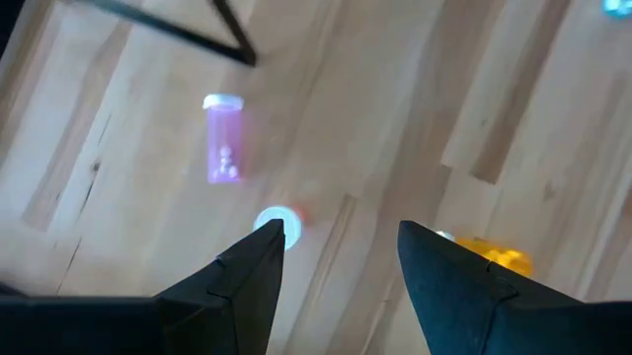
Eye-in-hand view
**Question:** Where is the purple bottle @ (222, 106) vertically relative to where my hand is pointing, in the wrist camera image? Use metres. Positive means up.
**Answer:** +0.024

**Question:** what is distance of the purple bottle @ (222, 106) to the camera
Use metres.
**Answer:** 0.252

**Question:** Where does the purple bottle @ (222, 106) sit laterally compared with the fingertips? Use metres. Count right as positive.
**Answer:** -0.086

